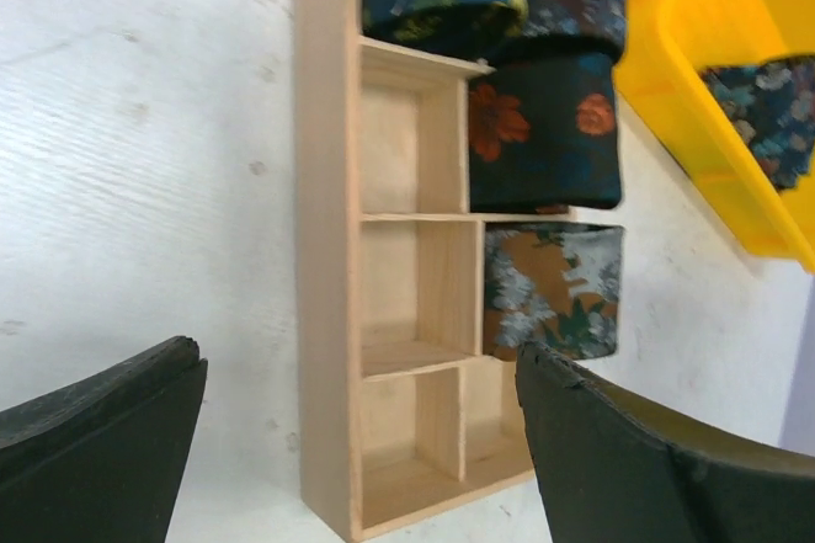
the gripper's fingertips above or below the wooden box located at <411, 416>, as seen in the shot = Above.
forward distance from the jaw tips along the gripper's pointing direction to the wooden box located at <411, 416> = 0.065 m.
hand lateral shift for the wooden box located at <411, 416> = Right 0.027 m.
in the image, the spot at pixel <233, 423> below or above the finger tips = Below.
